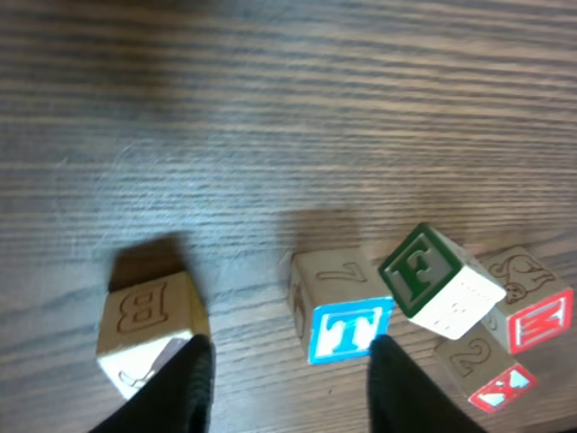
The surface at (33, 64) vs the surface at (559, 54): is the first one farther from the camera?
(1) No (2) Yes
1
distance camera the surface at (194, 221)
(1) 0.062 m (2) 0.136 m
2
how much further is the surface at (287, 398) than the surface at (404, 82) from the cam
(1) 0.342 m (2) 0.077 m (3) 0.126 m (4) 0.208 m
2
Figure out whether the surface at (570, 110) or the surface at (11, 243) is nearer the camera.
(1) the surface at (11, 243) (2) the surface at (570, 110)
1
